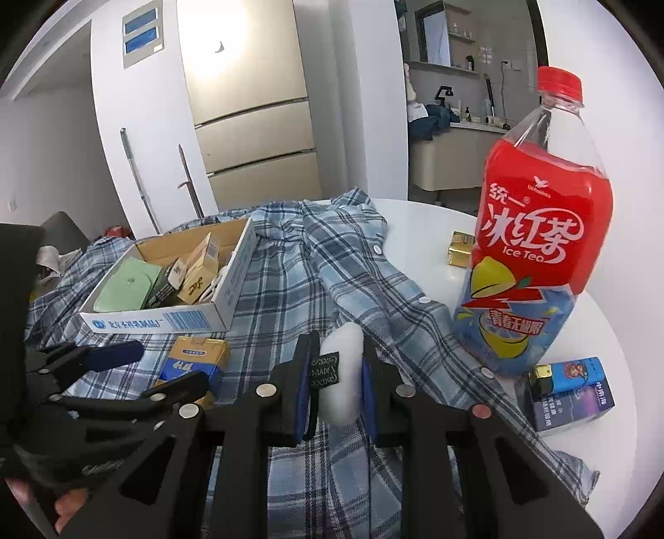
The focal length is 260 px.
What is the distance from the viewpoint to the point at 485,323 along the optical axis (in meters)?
0.154

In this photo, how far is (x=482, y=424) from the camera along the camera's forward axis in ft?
0.184

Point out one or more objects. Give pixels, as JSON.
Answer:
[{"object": "white fluffy hair tie", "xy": [342, 373]}]

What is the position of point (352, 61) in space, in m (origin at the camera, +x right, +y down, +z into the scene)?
(0.106, -1.067, 0.921)

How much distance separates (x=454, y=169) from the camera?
126.3 centimetres

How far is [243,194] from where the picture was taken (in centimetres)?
111.2

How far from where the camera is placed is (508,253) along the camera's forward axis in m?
0.122

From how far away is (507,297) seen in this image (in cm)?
13.2

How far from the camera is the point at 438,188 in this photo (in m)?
1.335

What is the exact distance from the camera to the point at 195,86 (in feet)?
2.469

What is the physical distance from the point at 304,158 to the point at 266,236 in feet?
2.739

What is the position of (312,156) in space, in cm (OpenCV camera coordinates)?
(-8.3, -54.4, 106.5)

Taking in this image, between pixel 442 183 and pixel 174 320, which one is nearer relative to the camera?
pixel 174 320

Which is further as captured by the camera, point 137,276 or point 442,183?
point 442,183

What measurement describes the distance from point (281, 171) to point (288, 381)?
114.4 centimetres

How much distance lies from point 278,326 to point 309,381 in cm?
14.9

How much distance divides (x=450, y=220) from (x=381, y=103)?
99.6 cm

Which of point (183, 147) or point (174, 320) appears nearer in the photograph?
point (174, 320)
